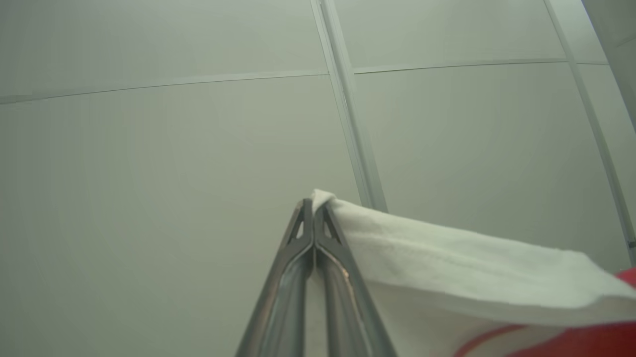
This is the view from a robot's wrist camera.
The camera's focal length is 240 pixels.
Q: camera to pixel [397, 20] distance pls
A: 54.1 cm
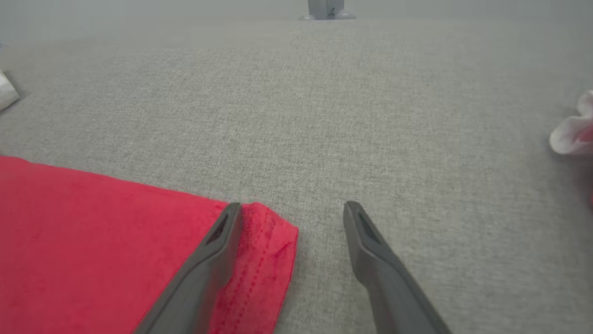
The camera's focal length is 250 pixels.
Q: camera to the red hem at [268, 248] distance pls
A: 9.9 cm
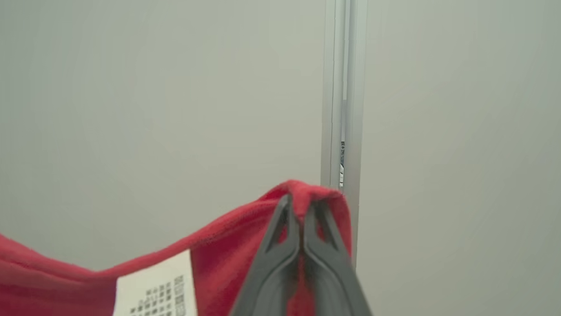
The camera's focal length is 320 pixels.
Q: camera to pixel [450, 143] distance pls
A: 53.5 cm
